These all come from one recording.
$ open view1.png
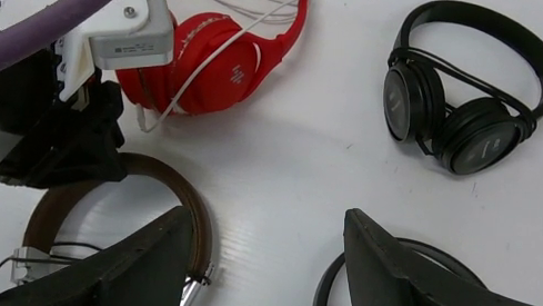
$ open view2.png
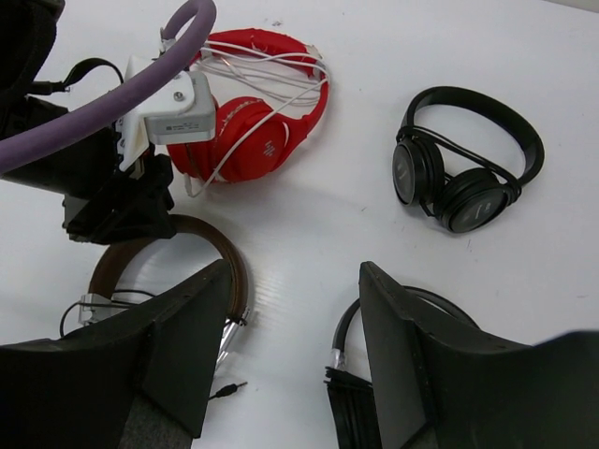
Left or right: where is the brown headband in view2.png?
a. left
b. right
a
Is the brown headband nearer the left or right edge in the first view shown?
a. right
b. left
b
